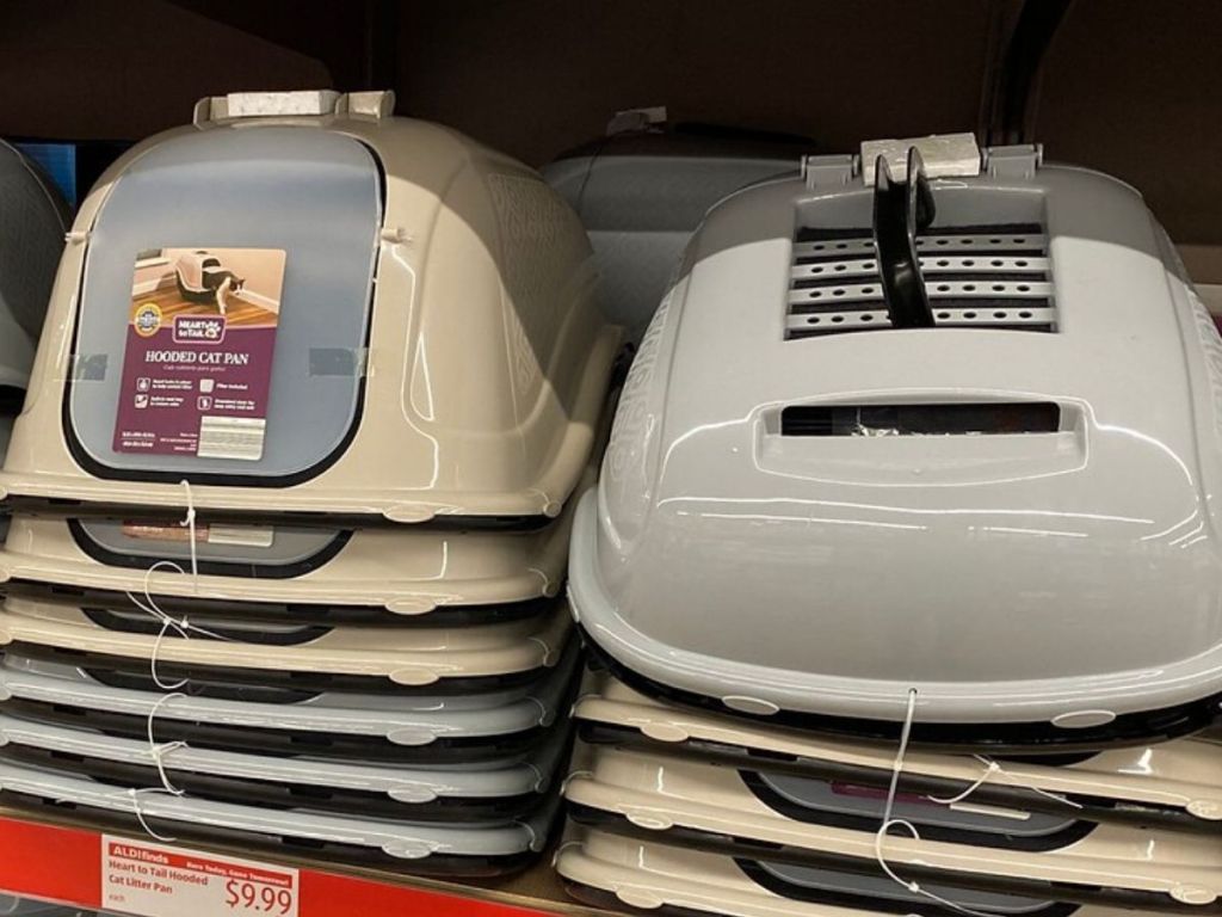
Need to know the nearer one: the gray plastic lid at pixel (242, 214) or the ventilation slot at pixel (920, 420). Reply in plain English.

In this photo, of the gray plastic lid at pixel (242, 214) and the ventilation slot at pixel (920, 420), the one closer to the camera is the ventilation slot.

The product label at pixel (199, 354): less than 80 in from camera? Answer yes or no.

yes

The black carry handle — depth (inches)? Roughly is fine. Reply in plain English.

The camera sees the black carry handle at a depth of 43 in.

Along the viewing direction, how far away is the surface at (154, 528) (inches)? Roughly is fine. Reply in plain English.

The depth of the surface at (154, 528) is 47 in.

